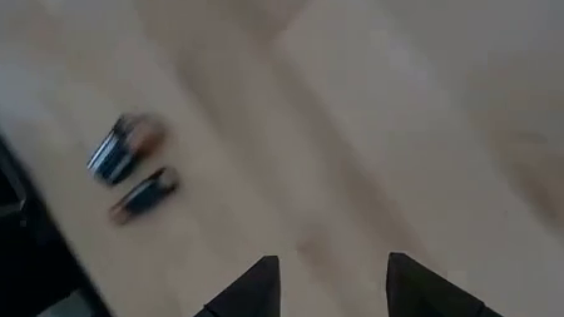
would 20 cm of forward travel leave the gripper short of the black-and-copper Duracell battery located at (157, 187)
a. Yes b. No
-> b. No
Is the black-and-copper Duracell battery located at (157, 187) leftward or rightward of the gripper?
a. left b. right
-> a. left
